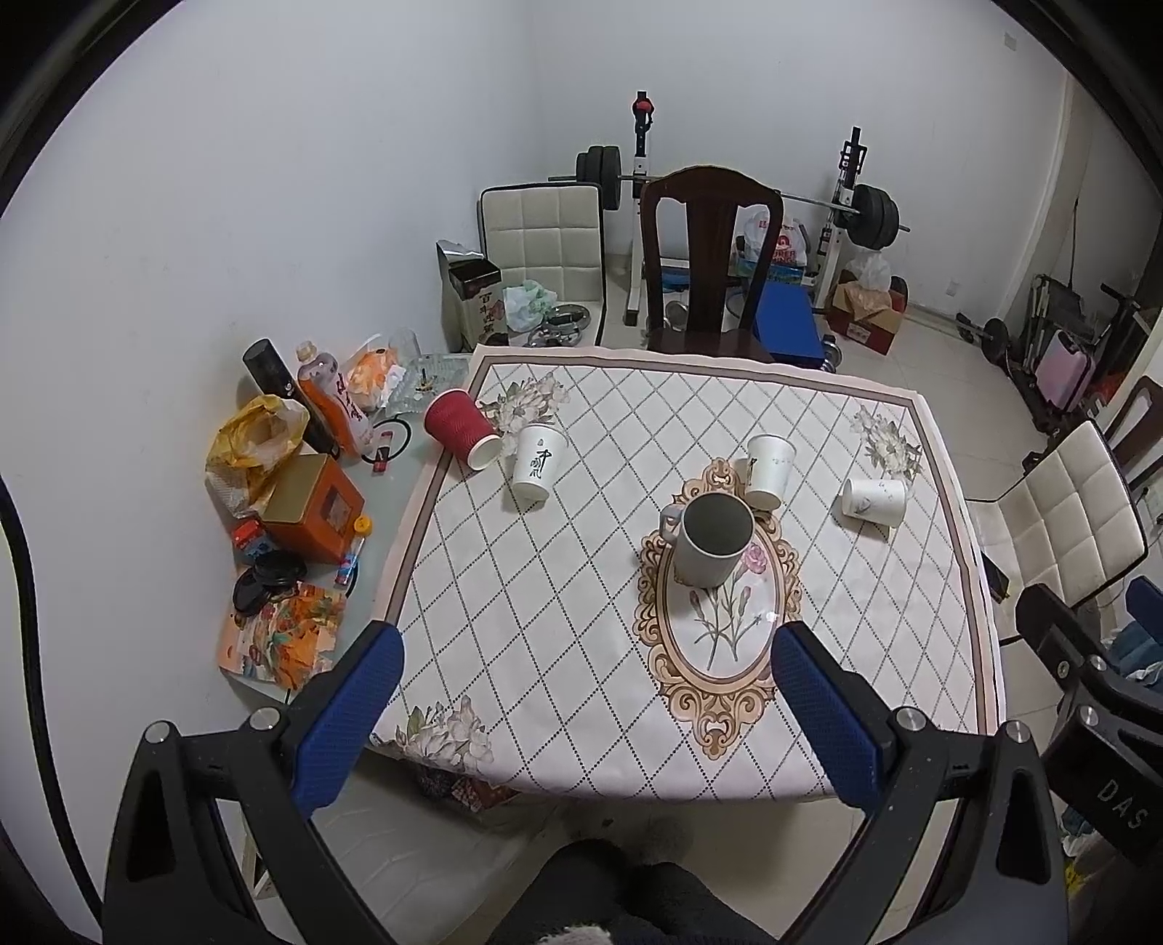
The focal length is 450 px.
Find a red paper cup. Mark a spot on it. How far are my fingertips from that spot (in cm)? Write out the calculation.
Where the fingertips would meet: pixel (584, 610), depth: about 13.1 cm
Red paper cup: pixel (461, 433), depth: about 61.5 cm
Ahead = object depth - fingertip depth = 61.5 - 13.1 = 48.4 cm
Right of the fingertips: about -17.4 cm
Down from the fingertips: about -12.0 cm
Total distance = sqrt(ahead^2 + right^2 + down^2) = sqrt(48.4^2 + (-17.4)^2 + (-12.0)^2) = 52.8 cm
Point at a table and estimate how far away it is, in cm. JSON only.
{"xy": [552, 582], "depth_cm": 54.9}
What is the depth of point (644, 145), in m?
1.508
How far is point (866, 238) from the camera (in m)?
1.510
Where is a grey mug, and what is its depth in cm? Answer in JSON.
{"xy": [710, 539], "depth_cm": 49.8}
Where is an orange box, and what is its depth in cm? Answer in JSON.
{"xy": [312, 506], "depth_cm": 50.7}
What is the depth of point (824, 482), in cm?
60.7
